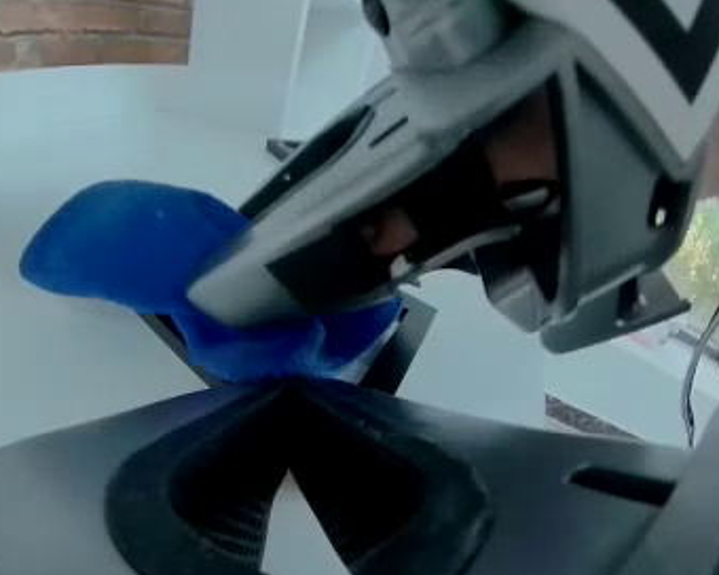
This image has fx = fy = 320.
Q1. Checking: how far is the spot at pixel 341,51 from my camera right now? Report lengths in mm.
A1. 564 mm

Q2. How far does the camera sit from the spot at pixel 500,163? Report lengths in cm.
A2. 7.9 cm

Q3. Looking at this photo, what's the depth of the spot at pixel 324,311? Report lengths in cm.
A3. 11.2 cm

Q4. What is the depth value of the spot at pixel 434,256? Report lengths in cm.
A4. 10.2 cm

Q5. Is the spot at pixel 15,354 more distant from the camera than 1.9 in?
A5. yep

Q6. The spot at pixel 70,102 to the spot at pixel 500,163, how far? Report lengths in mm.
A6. 521 mm

